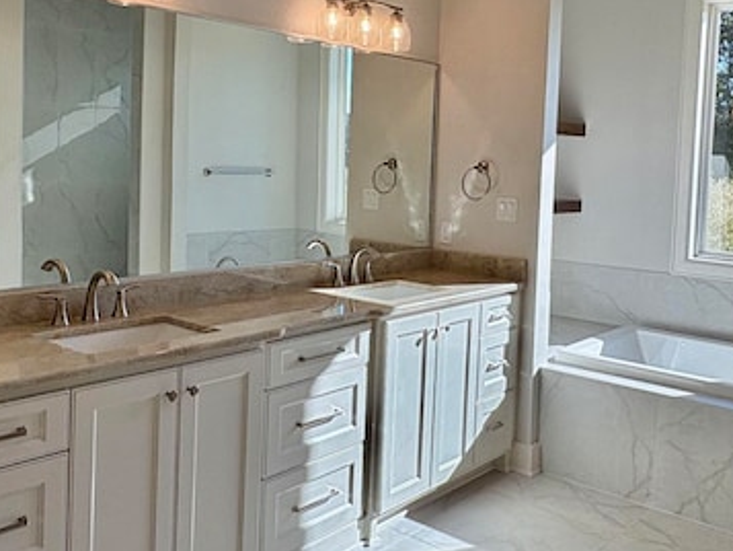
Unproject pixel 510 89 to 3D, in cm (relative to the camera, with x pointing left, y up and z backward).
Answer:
(-65, 84, -333)

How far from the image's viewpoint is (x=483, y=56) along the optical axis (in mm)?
3398

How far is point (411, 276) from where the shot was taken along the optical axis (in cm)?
348

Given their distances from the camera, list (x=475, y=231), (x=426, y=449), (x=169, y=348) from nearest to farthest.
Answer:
(x=169, y=348) → (x=426, y=449) → (x=475, y=231)

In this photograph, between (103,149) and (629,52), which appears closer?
(103,149)

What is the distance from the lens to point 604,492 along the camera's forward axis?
331 centimetres

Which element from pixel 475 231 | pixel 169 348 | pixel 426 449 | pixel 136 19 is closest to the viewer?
pixel 169 348

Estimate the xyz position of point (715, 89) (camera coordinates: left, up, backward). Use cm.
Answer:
(-185, 99, -387)

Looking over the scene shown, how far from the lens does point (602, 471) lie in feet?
10.9

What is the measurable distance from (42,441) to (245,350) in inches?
23.8

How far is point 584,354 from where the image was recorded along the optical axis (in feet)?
11.7

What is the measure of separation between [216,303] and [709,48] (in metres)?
2.88

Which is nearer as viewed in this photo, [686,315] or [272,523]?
[272,523]

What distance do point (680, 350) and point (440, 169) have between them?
1.61 metres

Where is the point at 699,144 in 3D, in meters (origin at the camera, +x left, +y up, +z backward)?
(-1.78, 0.70, -3.93)

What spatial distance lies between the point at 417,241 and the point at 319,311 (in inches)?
44.6

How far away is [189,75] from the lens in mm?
2631

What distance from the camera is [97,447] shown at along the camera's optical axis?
196 centimetres

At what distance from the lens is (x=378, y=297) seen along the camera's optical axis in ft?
10.2

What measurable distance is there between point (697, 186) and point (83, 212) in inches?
122

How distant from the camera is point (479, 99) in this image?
11.3 ft

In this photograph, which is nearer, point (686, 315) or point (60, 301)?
point (60, 301)

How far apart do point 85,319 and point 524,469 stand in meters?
2.05
